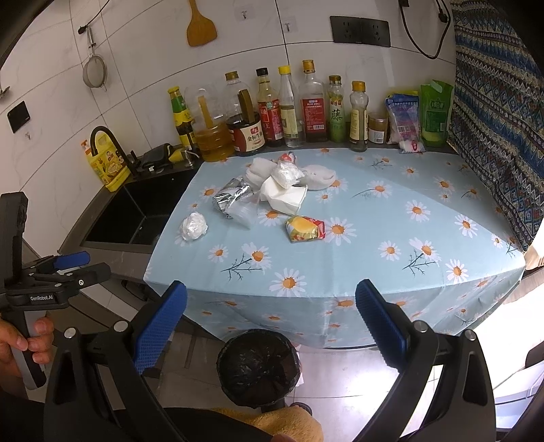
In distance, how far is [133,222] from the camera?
2.484 ft

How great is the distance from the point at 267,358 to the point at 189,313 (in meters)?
0.336

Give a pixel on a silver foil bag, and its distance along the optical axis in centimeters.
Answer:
(232, 198), 40.6 centimeters

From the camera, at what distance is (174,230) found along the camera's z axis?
0.441 metres

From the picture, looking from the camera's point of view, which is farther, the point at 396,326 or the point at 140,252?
the point at 140,252

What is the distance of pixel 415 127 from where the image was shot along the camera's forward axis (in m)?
0.458

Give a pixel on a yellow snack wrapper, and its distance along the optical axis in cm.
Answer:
(304, 230), 35.2 cm

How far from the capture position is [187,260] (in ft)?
1.243

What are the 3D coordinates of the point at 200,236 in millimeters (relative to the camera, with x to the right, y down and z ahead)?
(-144, 22, 416)

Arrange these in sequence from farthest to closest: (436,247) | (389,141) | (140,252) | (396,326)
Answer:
(389,141) > (140,252) > (436,247) > (396,326)

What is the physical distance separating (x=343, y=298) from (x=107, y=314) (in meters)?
0.945

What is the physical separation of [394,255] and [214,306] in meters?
0.362

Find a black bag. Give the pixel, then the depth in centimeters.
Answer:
(258,367), 60.7 centimeters

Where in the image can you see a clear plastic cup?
(242, 214)

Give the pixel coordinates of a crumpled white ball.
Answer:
(193, 225)

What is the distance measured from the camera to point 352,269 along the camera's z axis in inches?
12.02

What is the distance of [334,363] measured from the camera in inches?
34.10

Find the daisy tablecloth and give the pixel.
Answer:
(374, 259)

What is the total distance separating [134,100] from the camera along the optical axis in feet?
1.839

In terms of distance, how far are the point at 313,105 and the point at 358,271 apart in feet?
1.481

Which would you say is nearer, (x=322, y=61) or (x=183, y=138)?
(x=322, y=61)

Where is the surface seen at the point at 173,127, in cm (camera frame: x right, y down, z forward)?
(-35.4, -36.3, 65.4)

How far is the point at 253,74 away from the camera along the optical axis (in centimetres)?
49.7
